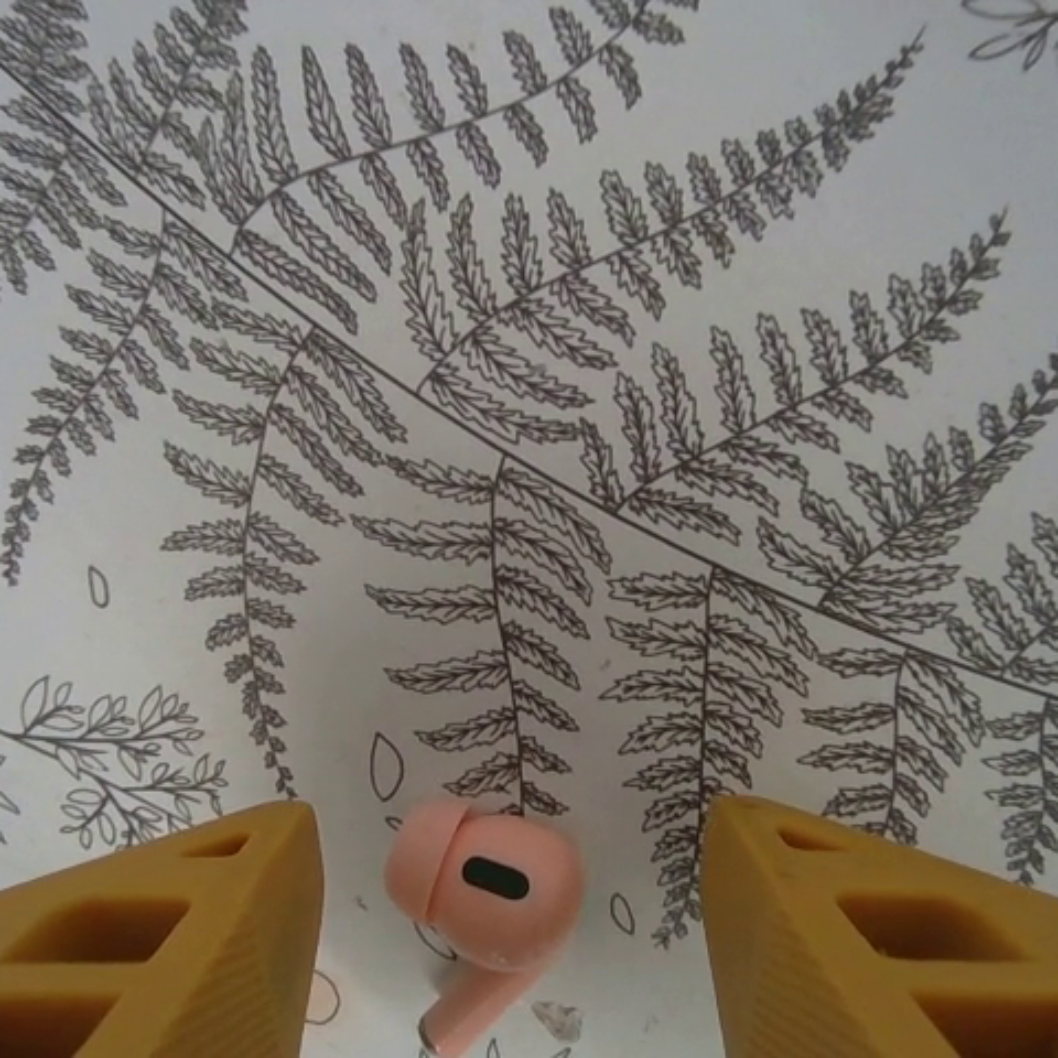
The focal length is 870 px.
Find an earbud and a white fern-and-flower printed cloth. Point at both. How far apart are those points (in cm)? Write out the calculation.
Earbud: at (492, 882), depth ~ 9.5 cm
White fern-and-flower printed cloth: at (589, 417), depth ~ 9.0 cm
Difference in the image plane ~ 5.1 cm
Depth difference = 9.5 - 9.0 = 0.5 cm
Straight-line distance = sqrt(difference in the image plane**2 + depth difference**2) = sqrt(5.1**2 + 0.5**2) = 5.1 cm
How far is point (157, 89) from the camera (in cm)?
9.1
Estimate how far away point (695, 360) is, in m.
0.09
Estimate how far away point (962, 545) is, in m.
0.09
